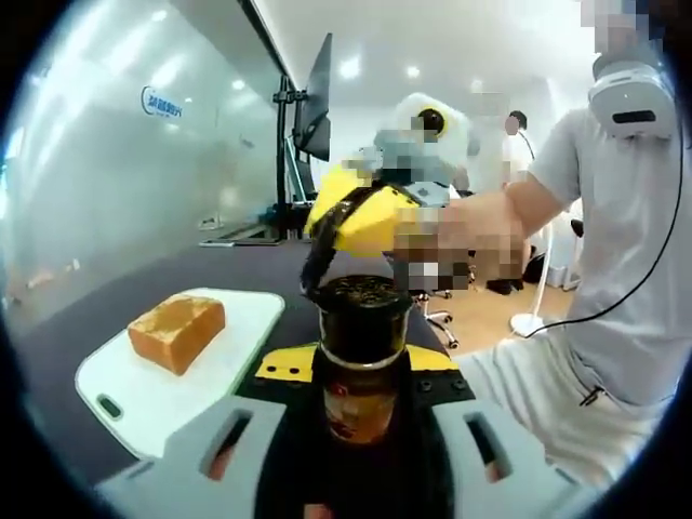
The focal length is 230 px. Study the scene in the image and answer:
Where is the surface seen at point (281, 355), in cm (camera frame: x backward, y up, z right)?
(-9.0, -4.6, -3.1)

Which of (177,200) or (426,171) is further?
(177,200)

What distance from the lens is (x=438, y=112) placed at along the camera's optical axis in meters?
0.143

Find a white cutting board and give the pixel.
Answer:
(130,400)

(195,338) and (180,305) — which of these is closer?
(195,338)

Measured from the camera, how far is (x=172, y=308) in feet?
0.611

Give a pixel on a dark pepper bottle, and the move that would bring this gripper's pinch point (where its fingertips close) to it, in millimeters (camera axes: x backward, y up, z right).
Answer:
(360, 368), offset (44, 5, 6)

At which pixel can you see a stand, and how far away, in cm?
[282, 141], 86.4 cm

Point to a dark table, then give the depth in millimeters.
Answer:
[249,270], 432 millimeters

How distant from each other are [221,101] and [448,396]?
4.308ft

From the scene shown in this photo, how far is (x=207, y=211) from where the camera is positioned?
2.871 ft

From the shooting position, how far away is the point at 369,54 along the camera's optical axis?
1614 millimetres

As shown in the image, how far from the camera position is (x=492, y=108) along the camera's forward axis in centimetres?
216.2

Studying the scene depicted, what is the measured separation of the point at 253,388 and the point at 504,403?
396 millimetres

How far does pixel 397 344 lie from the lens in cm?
8.6

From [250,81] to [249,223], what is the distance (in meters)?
0.972

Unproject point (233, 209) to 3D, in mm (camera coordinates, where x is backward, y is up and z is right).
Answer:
(-1124, 229, -656)

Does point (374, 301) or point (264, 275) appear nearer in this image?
point (374, 301)

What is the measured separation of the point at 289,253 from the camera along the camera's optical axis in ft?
1.879

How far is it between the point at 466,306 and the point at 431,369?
190.0cm

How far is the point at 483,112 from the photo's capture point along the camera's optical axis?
7.637 ft
